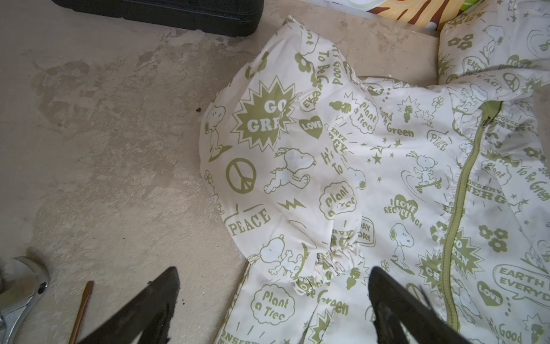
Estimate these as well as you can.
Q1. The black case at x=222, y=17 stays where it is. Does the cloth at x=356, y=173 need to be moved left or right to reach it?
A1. left

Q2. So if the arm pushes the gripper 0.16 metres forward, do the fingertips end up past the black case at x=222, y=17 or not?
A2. no

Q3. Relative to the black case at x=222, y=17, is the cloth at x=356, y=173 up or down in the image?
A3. down

